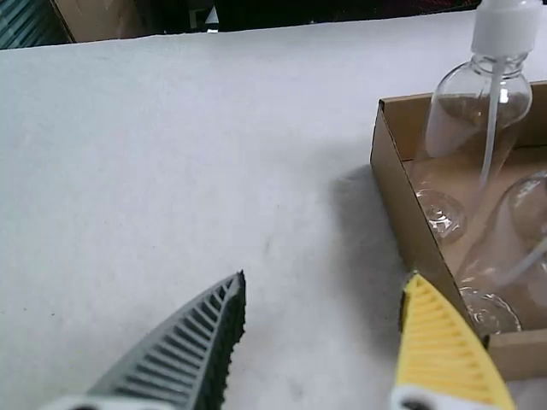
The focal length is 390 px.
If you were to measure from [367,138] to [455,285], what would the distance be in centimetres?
17.2

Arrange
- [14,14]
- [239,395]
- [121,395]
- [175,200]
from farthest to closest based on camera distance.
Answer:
1. [14,14]
2. [175,200]
3. [239,395]
4. [121,395]

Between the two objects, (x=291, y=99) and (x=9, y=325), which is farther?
(x=291, y=99)

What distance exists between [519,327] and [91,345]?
24.2 centimetres

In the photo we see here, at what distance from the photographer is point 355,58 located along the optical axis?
398mm

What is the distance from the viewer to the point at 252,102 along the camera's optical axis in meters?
0.367

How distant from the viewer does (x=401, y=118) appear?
0.858 feet

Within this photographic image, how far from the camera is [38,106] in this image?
392 millimetres

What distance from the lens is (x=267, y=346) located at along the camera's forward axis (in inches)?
8.60

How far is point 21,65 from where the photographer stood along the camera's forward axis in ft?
1.483

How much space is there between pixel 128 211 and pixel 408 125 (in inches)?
8.38

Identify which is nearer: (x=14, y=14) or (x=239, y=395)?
(x=239, y=395)

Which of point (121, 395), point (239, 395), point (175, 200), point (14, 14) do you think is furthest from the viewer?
point (14, 14)

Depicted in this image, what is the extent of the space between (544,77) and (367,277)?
0.267 metres

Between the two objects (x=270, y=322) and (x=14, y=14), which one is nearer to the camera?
(x=270, y=322)

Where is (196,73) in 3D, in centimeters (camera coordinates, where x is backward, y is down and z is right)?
(-40.8, -14.1, -8.2)

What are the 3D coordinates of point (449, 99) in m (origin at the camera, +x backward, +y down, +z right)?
(-0.187, -0.052, 0.084)

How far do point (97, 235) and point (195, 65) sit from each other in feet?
0.741

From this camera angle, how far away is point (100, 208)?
296 millimetres

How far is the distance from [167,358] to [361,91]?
0.325 meters

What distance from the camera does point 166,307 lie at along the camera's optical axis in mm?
239

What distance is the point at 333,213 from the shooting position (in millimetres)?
275

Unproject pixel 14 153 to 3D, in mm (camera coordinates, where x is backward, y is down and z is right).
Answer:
(-347, -48, -232)
